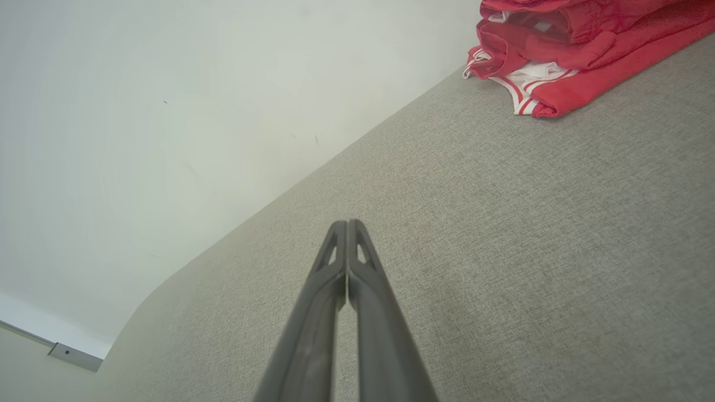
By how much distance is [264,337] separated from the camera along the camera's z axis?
22.8 cm

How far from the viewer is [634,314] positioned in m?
0.11

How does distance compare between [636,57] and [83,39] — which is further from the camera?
[83,39]

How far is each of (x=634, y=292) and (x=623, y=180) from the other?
0.07 meters

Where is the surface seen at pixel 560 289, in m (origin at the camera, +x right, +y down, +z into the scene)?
(0.104, 0.045, 0.136)

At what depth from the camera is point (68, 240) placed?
0.72 meters

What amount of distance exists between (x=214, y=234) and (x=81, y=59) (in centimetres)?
44.2

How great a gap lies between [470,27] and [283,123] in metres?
0.41

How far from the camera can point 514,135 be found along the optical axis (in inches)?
9.02

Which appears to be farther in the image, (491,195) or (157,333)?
(157,333)

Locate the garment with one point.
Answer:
(566,48)

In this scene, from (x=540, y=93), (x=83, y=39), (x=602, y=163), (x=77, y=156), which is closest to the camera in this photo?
(x=602, y=163)

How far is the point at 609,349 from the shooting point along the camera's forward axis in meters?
0.11

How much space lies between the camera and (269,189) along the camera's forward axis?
681 millimetres

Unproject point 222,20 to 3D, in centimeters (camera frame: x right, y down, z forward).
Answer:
(-24.0, -32.2, 51.0)

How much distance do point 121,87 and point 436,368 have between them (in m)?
0.73

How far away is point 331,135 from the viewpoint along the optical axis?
0.63 metres

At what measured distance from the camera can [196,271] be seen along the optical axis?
43.0 centimetres
